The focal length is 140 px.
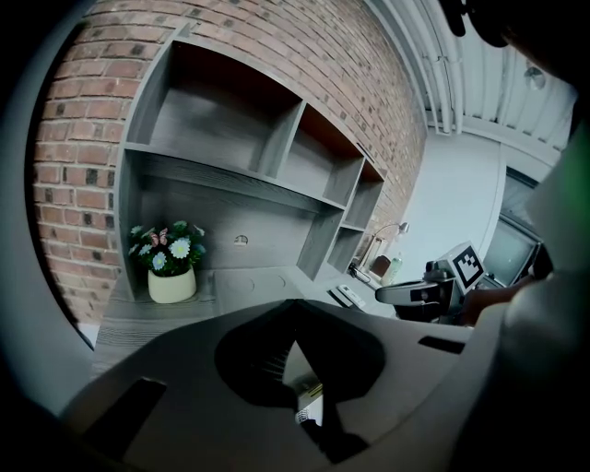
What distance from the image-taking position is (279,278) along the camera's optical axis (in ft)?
1.501

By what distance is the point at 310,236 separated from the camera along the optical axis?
63.2cm

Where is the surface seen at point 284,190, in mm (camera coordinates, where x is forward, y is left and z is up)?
(453, 31, 147)

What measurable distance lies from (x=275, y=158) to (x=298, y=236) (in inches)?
14.38

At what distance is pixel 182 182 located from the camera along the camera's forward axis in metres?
0.295

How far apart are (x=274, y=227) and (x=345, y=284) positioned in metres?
0.456

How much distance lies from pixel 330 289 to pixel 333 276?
0.149 m

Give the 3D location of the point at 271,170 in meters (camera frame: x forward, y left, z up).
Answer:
(0.320, 0.054, 0.157)

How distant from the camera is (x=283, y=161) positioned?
11.57 inches

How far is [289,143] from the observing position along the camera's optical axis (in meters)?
0.281

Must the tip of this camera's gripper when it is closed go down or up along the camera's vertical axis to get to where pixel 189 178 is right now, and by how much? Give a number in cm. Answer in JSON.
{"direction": "up", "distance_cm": 19.4}

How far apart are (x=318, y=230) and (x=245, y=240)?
30.3cm

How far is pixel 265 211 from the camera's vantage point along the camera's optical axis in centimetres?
47.5

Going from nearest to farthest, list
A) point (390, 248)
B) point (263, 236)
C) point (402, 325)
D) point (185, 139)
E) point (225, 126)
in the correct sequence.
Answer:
point (402, 325) → point (185, 139) → point (225, 126) → point (263, 236) → point (390, 248)

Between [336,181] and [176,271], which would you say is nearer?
[176,271]

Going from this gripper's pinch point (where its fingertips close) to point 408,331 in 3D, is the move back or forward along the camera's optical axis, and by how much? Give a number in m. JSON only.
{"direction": "back", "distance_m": 0.069}

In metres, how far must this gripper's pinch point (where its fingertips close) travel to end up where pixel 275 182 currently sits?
0.263

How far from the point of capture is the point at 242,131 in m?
0.323

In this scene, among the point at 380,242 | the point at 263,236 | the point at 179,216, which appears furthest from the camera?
the point at 380,242

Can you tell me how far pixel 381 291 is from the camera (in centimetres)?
20.5

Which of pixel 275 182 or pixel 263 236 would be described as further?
pixel 263 236

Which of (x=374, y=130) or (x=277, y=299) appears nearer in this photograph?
(x=277, y=299)

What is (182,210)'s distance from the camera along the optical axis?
32.3cm

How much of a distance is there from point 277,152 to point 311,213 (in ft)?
1.084

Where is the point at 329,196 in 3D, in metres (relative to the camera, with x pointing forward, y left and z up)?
(0.561, -0.150, 0.157)

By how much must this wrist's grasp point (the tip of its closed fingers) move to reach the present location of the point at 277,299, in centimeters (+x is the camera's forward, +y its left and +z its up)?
(25.3, 5.2, -12.6)

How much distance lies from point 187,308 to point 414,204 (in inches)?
91.79
